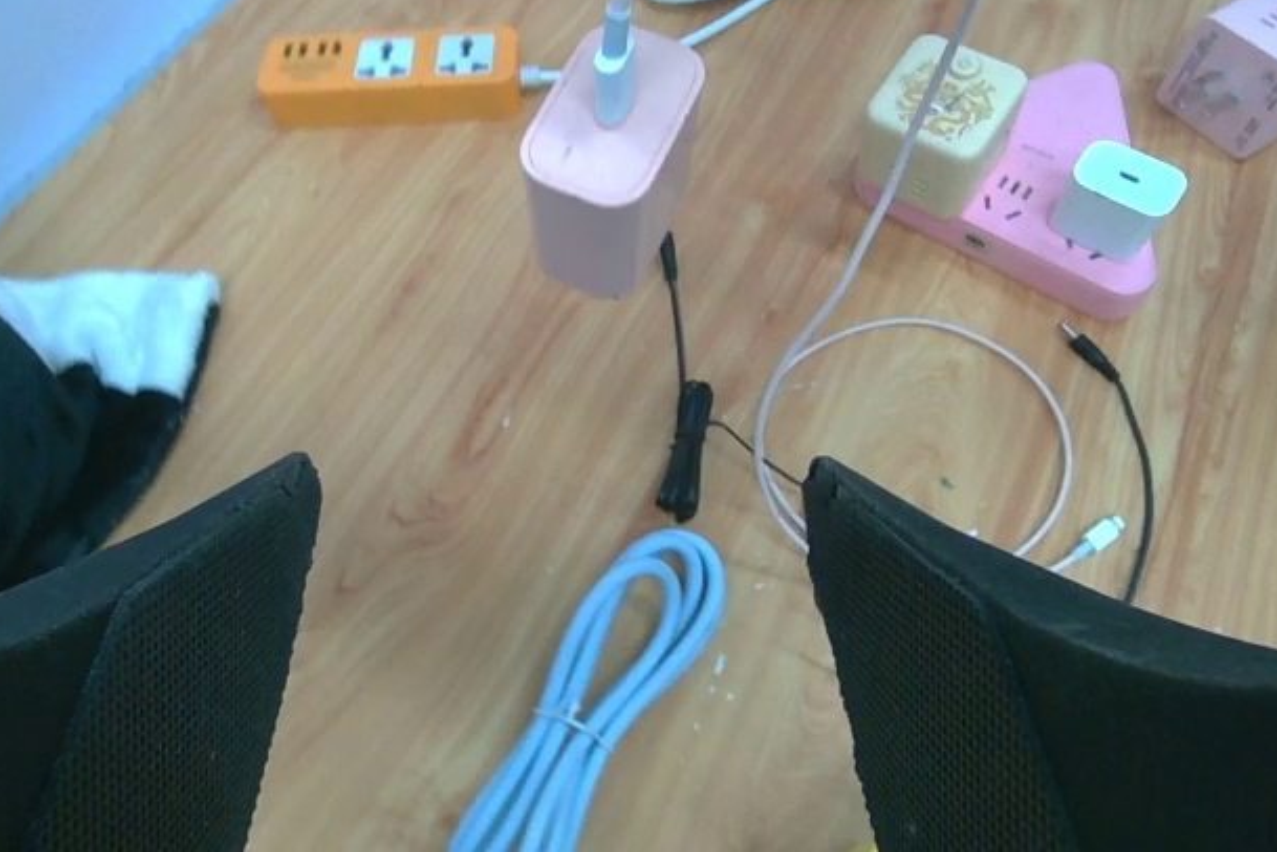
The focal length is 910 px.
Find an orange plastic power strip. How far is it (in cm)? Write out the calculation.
Pixel: (391, 76)
Opposite edges: (258, 82), (518, 72)
Size in pixels = sqrt((518 - 258)^2 + (82 - 72)^2) = 260 px
Actual size ≈ 15.8 cm
Depth = focal length * actual size / size in pixels = 910 * 15.8 / 260 = 55.3 cm
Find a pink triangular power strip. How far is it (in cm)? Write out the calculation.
Pixel: (1070, 116)
Opposite edges: (1008, 273), (1109, 68)
Size in pixels = sqrt((1109 - 1008)^2 + (273 - 68)^2) = 229 px
Actual size ≈ 12.0 cm
Depth = focal length * actual size / size in pixels = 910 * 12.0 / 229 = 47.7 cm
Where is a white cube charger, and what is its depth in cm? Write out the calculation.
Pixel: (1127, 189)
Opposite edges: (1096, 250), (1142, 153)
Size in pixels = sqrt((1142 - 1096)^2 + (250 - 153)^2) = 107 px
Actual size ≈ 4.6 cm
Depth = focal length * actual size / size in pixels = 910 * 4.6 / 107 = 39.1 cm
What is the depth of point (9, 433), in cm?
39.3
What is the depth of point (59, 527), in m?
0.414
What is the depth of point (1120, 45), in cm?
53.7
